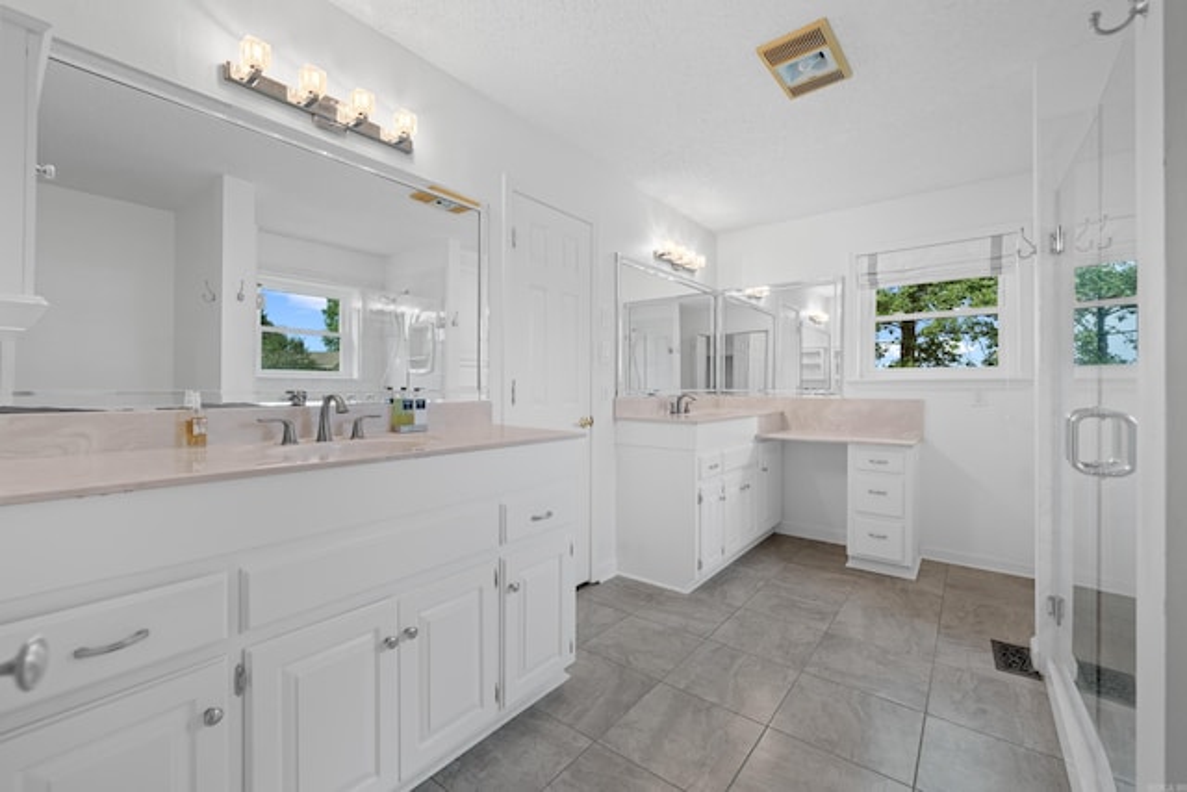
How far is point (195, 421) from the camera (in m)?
1.444
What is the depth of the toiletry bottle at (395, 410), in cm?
194.3
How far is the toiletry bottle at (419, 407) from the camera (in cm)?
197.4
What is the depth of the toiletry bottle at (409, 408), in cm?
194.0
